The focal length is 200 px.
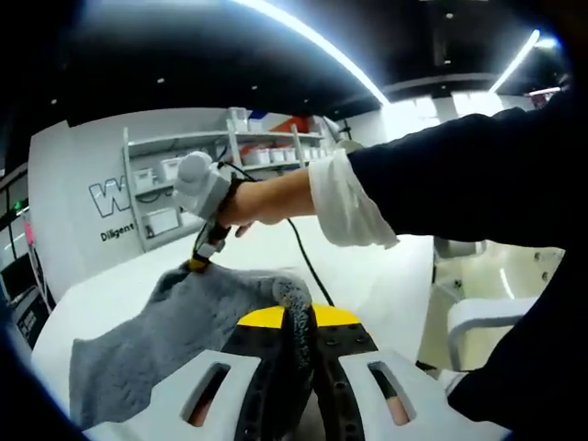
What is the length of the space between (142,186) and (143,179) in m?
0.089

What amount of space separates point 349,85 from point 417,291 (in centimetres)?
467.5

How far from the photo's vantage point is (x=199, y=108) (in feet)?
8.660

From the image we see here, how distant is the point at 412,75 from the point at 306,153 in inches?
132.49

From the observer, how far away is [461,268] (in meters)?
1.104

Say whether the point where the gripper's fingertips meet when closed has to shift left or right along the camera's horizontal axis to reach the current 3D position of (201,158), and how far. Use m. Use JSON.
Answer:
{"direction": "left", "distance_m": 0.112}

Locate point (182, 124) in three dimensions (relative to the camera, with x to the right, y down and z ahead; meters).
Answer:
(-1.824, -1.508, 2.435)

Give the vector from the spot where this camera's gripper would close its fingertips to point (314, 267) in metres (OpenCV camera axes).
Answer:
(0.034, 0.038, 0.229)

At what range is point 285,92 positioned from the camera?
3.308 metres

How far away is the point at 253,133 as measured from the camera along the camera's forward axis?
2852 mm

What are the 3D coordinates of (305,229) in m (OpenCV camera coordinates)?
(0.026, 0.031, 0.631)

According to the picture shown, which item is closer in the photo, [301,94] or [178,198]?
[178,198]

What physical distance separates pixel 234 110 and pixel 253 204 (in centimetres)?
300.5

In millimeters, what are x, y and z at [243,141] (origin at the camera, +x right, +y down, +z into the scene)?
(-951, -1356, 3131)

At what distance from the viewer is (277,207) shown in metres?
0.238

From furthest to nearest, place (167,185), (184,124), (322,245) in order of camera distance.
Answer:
(184,124)
(167,185)
(322,245)

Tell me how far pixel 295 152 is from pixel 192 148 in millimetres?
1983

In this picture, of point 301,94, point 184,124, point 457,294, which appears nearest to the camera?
point 457,294

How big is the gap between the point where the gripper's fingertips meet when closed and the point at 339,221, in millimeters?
99

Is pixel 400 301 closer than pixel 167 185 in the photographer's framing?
Yes

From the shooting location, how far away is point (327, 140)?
4.854m

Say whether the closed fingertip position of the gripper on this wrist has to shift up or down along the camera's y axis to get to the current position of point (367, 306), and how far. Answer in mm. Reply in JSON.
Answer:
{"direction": "down", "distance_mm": 58}

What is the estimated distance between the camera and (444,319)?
78.5 centimetres

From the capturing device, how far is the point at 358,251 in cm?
37.9

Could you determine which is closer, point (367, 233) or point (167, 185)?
point (367, 233)

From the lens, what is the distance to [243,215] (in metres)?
0.243

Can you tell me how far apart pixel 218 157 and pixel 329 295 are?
3.264 m
